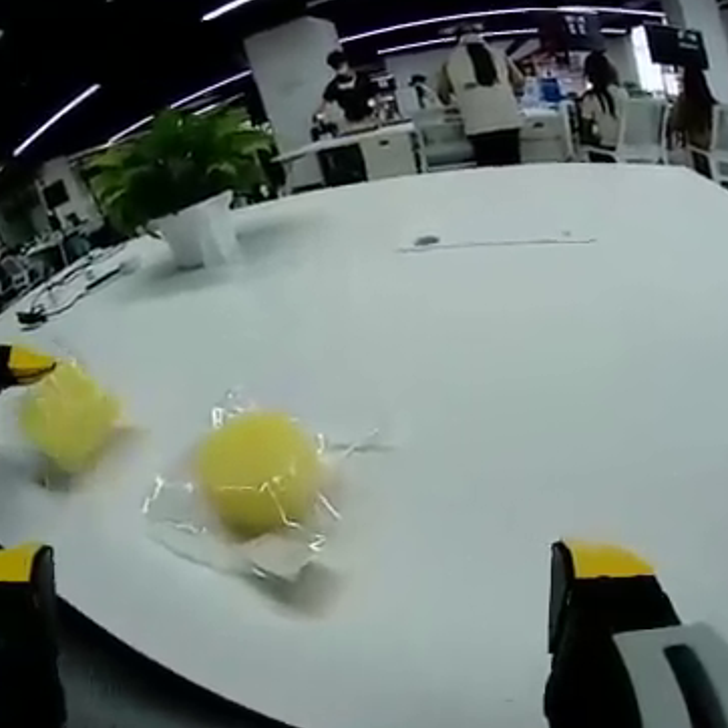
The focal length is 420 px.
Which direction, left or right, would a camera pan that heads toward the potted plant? left
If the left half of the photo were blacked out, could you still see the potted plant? no
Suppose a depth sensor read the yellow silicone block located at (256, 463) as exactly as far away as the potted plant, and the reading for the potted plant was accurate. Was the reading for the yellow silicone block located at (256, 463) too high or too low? too high
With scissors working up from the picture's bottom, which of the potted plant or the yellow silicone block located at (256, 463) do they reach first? the yellow silicone block
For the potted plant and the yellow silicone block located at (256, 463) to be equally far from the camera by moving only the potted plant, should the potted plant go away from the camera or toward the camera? toward the camera
